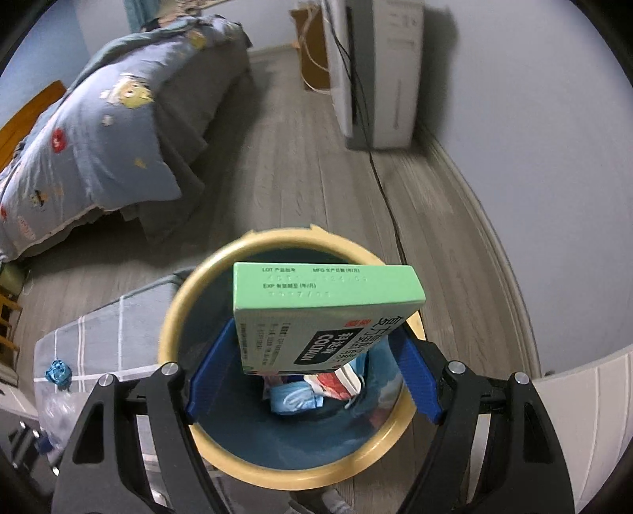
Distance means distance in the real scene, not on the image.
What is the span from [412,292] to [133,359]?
0.330 meters

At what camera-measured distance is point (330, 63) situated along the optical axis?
694 mm

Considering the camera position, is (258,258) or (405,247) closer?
(258,258)

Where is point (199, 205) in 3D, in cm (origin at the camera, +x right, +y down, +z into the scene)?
(-35.9, -17.1, 69.6)

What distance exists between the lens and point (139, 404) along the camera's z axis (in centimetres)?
5.3

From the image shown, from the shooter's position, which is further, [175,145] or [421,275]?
[175,145]

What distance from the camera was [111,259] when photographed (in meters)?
0.636

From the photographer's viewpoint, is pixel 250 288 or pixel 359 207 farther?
pixel 359 207

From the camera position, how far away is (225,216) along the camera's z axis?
2.154ft

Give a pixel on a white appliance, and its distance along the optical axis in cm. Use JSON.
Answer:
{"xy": [379, 67], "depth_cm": 49.3}

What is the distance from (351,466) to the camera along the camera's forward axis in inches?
5.51

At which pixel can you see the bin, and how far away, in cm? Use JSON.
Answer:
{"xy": [173, 315], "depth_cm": 22.3}

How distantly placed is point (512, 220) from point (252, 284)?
1.755 ft

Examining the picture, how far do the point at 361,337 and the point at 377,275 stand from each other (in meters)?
0.033

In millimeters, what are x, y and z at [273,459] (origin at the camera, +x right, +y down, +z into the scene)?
(-40, 199, 179)

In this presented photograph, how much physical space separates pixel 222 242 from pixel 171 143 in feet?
1.094

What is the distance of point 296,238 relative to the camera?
25.6cm

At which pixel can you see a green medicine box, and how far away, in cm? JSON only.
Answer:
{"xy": [324, 312], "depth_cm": 7.9}

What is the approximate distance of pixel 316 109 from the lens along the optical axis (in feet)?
3.124

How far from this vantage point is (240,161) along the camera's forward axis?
0.789m
